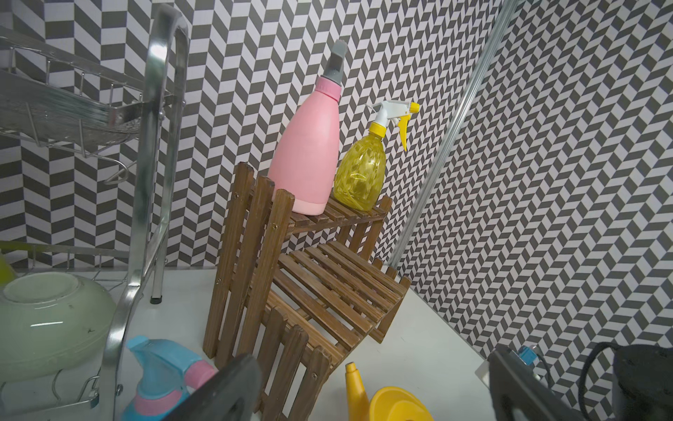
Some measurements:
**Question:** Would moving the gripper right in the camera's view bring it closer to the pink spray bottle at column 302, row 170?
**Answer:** no

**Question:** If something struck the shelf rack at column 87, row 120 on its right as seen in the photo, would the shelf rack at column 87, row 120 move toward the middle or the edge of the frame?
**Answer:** the edge

